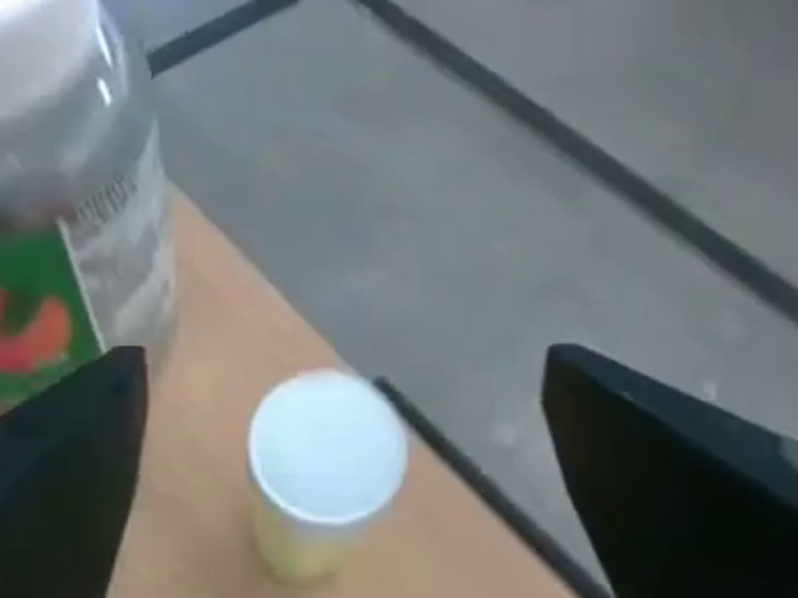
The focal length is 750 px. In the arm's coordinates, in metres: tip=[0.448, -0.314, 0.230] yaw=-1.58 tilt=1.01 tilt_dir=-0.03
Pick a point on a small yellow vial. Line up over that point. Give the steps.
Small yellow vial: pixel (322, 459)
Going straight down, the gripper lands at: (353, 436)
Offset right in the picture ≈ -0.005 m
Offset up in the picture ≈ -0.004 m
Picture right, in the arm's axes = (cos(yaw), sin(yaw)) = (cos(-1.58), sin(-1.58)) = (-0.009, -1.000)
Picture up, in the arm's axes = (-sin(yaw), cos(yaw)) = (1.000, -0.009)
Move = offset right × picture right + offset up × picture up = -0.005 × (-0.009, -1.000) + (-0.004) × (1.000, -0.009) = (-0.004, 0.005) m
Goal = tip + move = (0.448, -0.314) + (-0.004, 0.005) = (0.444, -0.309) m
Distance to move = √((-0.004)² + 0.005²) = 0.006 m
Lined up to begin with (within 0.02 m)? 0.006 < 0.02, so yes
